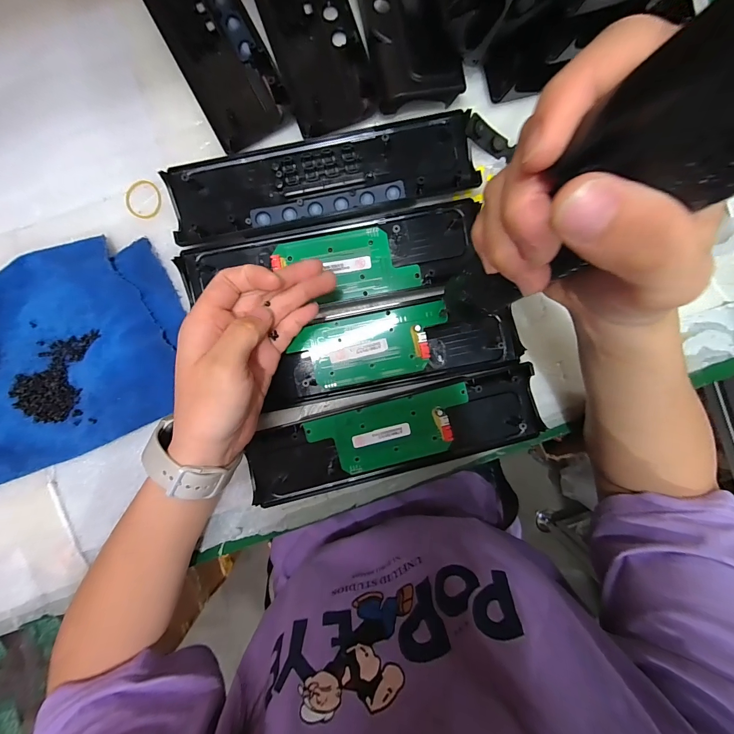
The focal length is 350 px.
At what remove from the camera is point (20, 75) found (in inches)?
11.40

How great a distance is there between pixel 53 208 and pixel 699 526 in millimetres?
540

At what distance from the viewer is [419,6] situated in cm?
26.3

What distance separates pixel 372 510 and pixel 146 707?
0.745 feet

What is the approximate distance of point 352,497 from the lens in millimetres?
311

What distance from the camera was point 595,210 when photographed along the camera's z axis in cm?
9.2

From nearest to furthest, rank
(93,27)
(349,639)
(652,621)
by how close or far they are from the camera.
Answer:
(652,621)
(349,639)
(93,27)

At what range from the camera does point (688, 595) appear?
7.98 inches

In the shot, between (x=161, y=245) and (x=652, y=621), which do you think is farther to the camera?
(x=161, y=245)

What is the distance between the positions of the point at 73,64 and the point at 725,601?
23.40 inches

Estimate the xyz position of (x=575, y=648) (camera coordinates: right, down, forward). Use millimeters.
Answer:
(122, 165, 204)

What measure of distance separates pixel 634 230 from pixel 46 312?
0.40 meters

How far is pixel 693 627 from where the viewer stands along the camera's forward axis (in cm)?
19.0

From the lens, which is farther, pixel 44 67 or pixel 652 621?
pixel 44 67

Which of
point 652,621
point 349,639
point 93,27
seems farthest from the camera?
point 93,27

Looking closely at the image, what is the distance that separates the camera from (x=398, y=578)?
0.882ft

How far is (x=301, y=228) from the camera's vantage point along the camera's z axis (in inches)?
11.46

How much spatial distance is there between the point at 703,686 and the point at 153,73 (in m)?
0.53

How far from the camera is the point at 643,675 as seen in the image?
7.30 inches

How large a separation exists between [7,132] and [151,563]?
0.37 metres

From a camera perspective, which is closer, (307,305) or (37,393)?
(307,305)

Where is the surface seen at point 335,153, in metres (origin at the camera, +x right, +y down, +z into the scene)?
(-0.026, -0.176, 0.287)

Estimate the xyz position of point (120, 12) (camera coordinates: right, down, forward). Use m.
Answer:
(-0.199, -0.287, 0.282)
